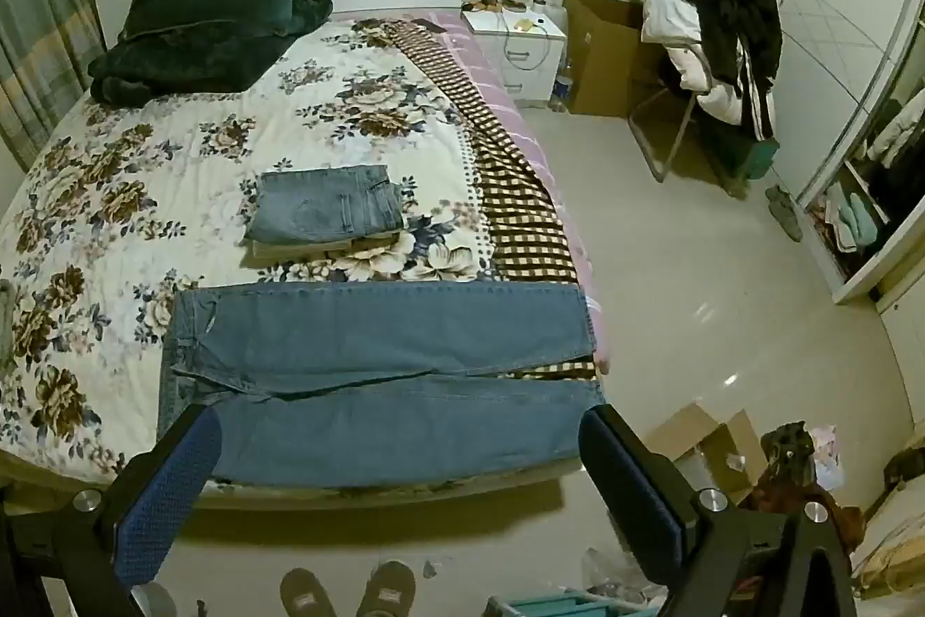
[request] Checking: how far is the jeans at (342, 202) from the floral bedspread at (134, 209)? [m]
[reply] 0.566 m
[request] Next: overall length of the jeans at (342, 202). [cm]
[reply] Roughly 33.7 cm.
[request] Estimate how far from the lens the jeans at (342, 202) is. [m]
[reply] Approximately 0.960 m.
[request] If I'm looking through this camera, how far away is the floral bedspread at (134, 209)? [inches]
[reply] The floral bedspread at (134, 209) sits about 36.3 in away.
